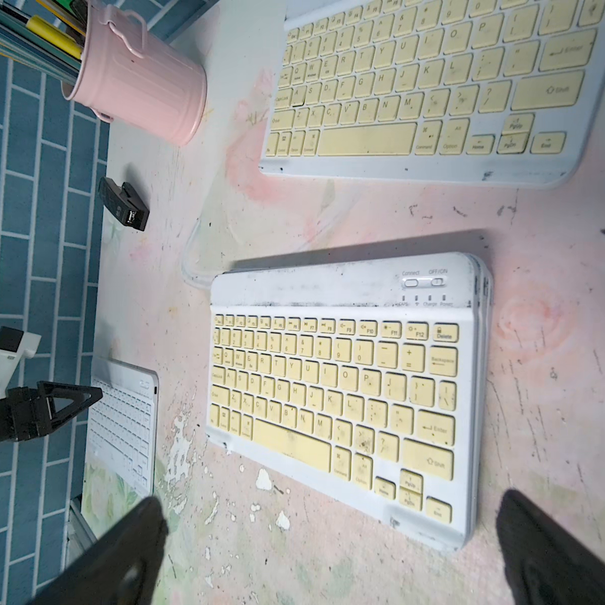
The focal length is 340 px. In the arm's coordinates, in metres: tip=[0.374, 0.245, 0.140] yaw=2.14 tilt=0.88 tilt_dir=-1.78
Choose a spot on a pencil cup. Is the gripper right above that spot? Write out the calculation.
Pencil cup: pixel (147, 89)
Spot straight below the gripper: (463, 435)
Error right in the image: about -0.288 m
Error up in the image: about 0.291 m
Image right, in the arm's axes = (cos(yaw), sin(yaw)) = (cos(2.14), sin(2.14)) = (-0.539, 0.842)
Image up, in the arm's axes = (-sin(yaw), cos(yaw)) = (-0.842, -0.539)
Move = error right * image right + error up * image up = -0.288 * (-0.539, 0.842) + 0.291 * (-0.842, -0.539) = (-0.090, -0.399) m
Target = tip + move = (0.374, 0.245) + (-0.090, -0.399) = (0.284, -0.154) m
Length of the move = sqrt((-0.090)^2 + (-0.399)^2) = 0.409 m
Lined up (within 0.02 m)? 0.409 >= 0.02, so no
